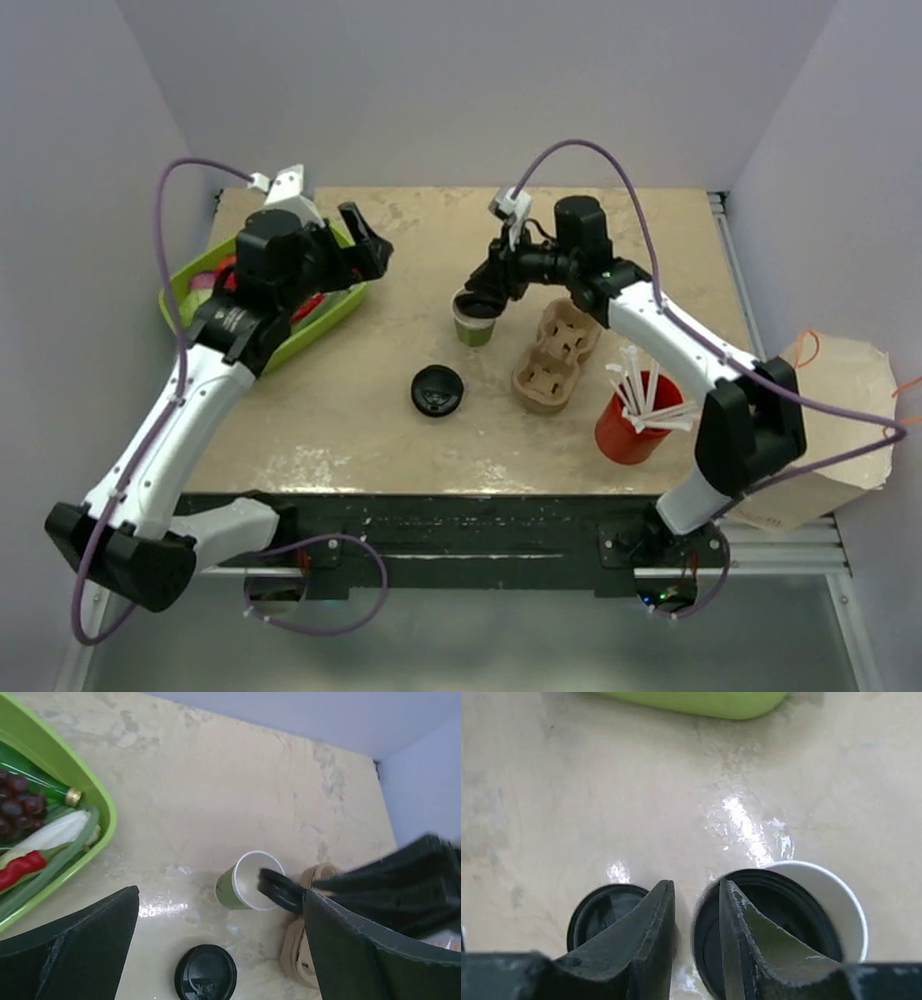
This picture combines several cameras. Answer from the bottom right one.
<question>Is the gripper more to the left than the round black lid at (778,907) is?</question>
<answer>yes</answer>
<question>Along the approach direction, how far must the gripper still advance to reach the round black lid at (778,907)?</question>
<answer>roughly 3.0 cm</answer>
